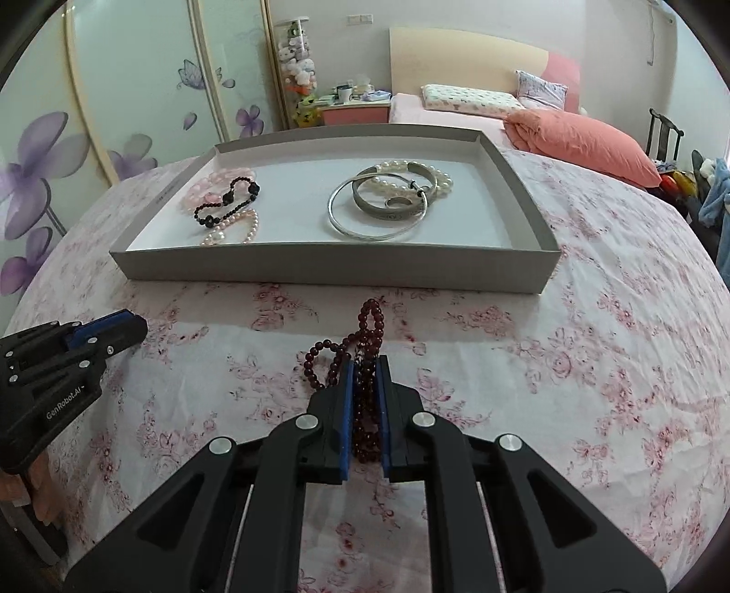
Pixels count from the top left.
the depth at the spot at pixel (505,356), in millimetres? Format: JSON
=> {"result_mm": 127}
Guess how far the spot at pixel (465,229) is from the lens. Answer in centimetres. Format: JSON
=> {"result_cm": 19}
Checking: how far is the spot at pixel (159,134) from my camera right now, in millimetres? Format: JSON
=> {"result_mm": 818}
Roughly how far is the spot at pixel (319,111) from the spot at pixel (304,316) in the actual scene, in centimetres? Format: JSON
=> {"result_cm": 203}
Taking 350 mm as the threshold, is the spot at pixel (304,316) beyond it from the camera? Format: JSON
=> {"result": false}
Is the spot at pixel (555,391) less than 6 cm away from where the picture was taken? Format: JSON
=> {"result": false}
